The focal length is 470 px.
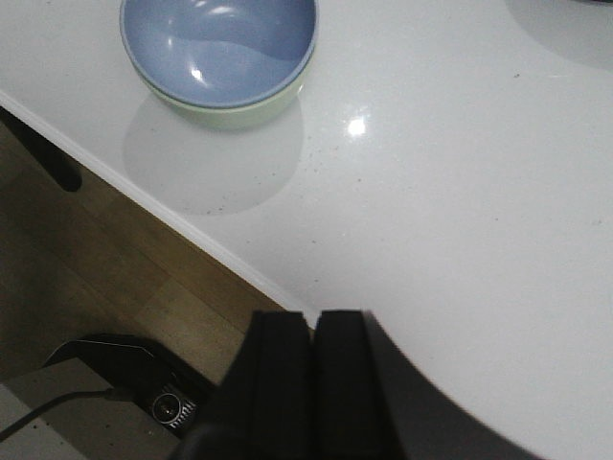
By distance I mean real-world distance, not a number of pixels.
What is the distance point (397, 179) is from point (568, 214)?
128mm

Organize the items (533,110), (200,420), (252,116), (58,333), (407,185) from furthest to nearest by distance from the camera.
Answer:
(58,333) > (533,110) > (407,185) > (252,116) > (200,420)

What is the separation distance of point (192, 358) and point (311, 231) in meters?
0.89

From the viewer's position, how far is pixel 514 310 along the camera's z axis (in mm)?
328

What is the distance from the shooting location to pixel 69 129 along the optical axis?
0.37m

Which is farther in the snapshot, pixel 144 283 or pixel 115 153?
pixel 144 283

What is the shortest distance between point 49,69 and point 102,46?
47 millimetres

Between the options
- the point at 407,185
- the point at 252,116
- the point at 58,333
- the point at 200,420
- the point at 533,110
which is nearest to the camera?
the point at 200,420

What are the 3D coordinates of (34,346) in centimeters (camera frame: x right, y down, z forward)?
(-64.3, 30.5, 114.0)

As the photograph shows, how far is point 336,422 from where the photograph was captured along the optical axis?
0.262ft

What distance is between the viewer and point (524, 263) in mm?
340

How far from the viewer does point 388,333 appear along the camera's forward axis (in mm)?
321

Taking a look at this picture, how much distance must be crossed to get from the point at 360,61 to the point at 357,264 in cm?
17.9

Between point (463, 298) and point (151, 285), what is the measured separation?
1004 mm

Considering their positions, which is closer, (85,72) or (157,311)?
(85,72)

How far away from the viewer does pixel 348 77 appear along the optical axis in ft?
1.30

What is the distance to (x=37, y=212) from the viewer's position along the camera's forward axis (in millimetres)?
1265

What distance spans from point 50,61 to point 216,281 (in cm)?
85.4

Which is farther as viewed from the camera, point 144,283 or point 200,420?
point 144,283

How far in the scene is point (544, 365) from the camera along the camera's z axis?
0.32 metres

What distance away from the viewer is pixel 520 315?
0.33 meters

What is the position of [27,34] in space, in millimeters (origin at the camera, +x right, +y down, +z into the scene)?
(-237, -158, 407)

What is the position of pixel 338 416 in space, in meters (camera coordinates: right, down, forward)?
(0.006, 0.034, 0.081)
